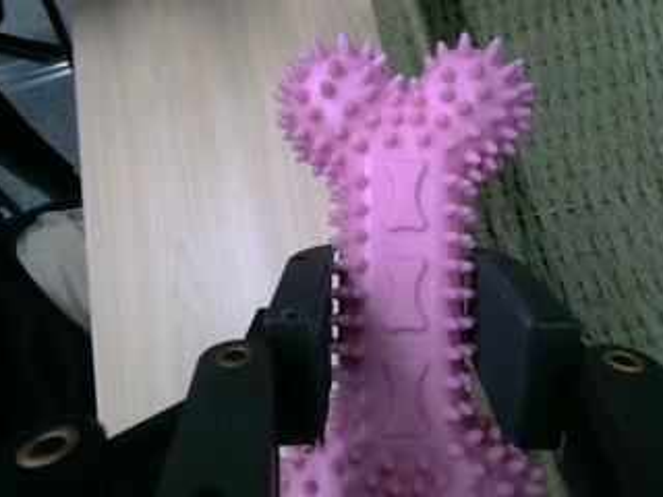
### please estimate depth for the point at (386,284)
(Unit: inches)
3.1 in

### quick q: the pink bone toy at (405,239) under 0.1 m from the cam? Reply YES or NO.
YES

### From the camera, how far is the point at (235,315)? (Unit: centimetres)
28.6 cm

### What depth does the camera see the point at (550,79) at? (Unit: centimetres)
27.8 cm

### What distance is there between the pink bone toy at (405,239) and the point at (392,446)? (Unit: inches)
1.4 in

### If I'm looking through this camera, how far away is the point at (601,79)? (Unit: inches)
10.6 in

